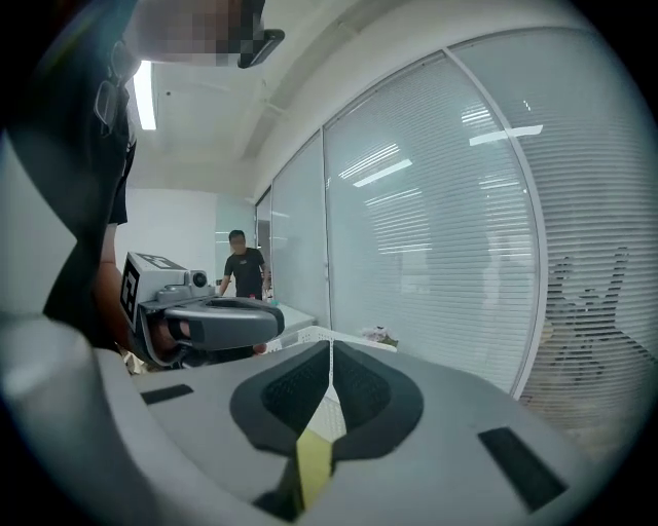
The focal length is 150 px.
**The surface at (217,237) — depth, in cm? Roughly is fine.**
228 cm or so.

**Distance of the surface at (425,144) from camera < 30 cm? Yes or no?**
no

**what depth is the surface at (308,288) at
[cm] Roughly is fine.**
128 cm from the camera.

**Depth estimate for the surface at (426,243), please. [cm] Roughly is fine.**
Somewhere near 59 cm.

